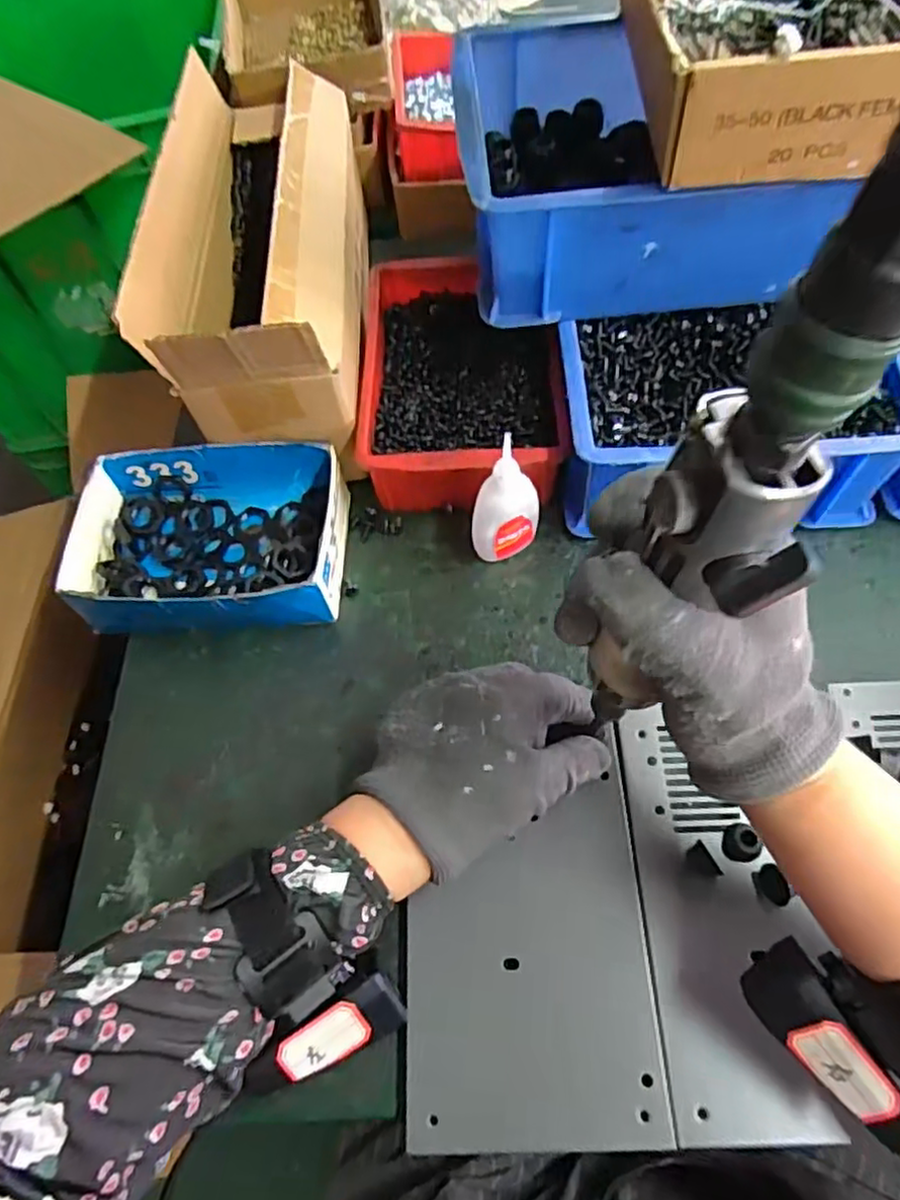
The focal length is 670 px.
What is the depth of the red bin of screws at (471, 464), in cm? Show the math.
Endpoints: (462, 257), (462, 508)
Physical span ≈ 17.8 cm
Span in pixels = 508 - 257 = 251 px
Distance from the camera = focal length * physical span / span in pixels = 670 * 17.8 / 251 = 47.5 cm
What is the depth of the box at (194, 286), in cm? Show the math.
Endpoints: (292, 65), (254, 443)
Physical span ≈ 27.0 cm
Span in pixels = sqrt((292 - 254)^2 + (443 - 65)^2) = 380 px
Distance from the camera = focal length * physical span / span in pixels = 670 * 27.0 / 380 = 47.6 cm
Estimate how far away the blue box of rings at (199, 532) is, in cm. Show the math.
Endpoints: (63, 549), (348, 534)
Physical span ≈ 18.2 cm
Span in pixels = sqrt((348 - 63)^2 + (549 - 534)^2) = 285 px
Distance from the camera = focal length * physical span / span in pixels = 670 * 18.2 / 285 = 42.8 cm
